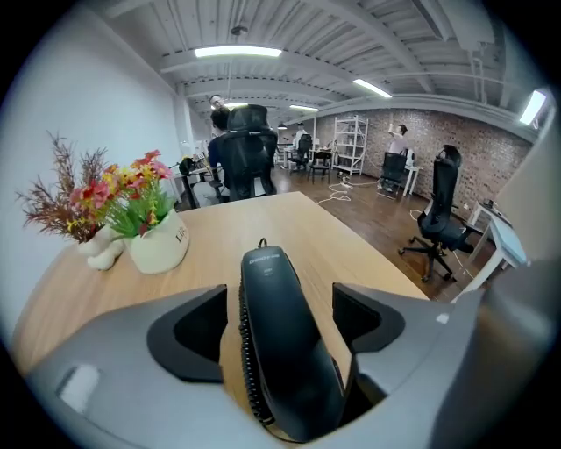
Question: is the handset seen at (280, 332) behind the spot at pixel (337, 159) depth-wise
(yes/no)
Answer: no

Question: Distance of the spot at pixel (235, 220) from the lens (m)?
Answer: 0.318 m

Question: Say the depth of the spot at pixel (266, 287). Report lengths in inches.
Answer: 4.2 in

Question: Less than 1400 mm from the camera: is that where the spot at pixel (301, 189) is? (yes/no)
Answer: no

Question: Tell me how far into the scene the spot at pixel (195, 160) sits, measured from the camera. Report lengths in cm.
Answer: 127.5 cm

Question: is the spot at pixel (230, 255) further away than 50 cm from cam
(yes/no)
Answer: no

